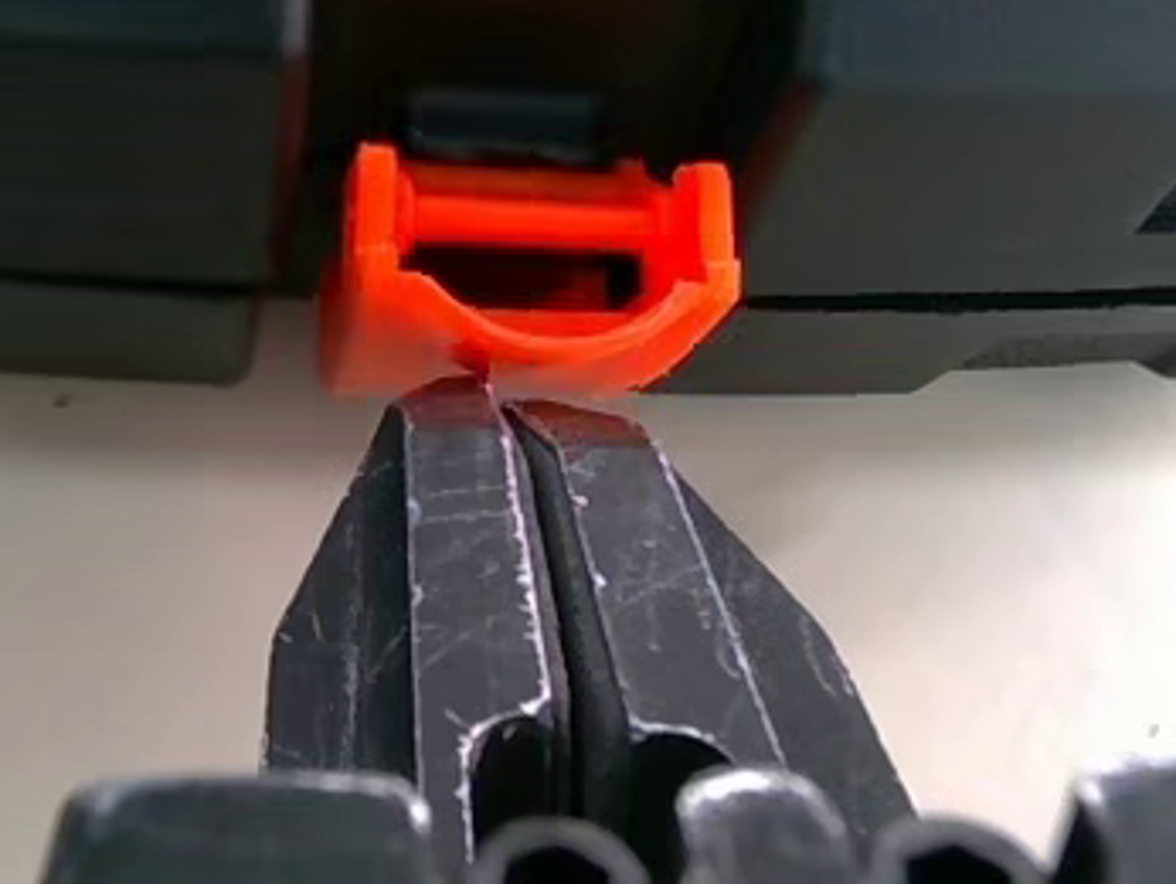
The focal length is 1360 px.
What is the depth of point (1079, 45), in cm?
9.3
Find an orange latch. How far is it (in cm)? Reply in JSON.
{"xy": [569, 280], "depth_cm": 10.3}
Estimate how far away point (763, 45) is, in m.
0.10
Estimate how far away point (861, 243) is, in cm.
11.0
